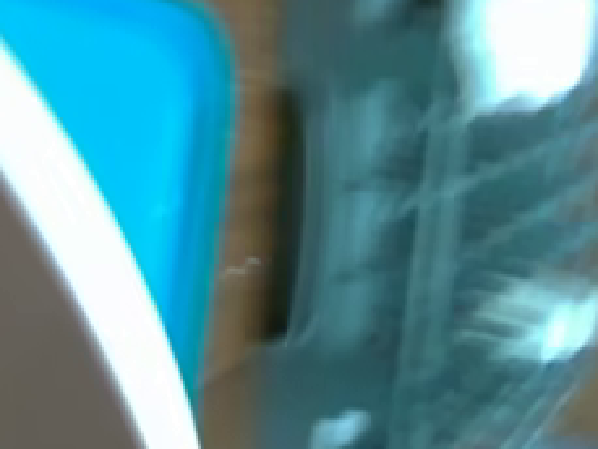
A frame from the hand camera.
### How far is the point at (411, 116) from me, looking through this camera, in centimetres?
44.3 cm

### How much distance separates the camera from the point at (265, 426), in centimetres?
52.6 cm

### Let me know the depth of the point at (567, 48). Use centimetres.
58.8 cm

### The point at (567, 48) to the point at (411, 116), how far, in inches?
7.8 in

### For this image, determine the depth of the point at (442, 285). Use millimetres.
465 mm

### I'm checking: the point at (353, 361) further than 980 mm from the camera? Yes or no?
no

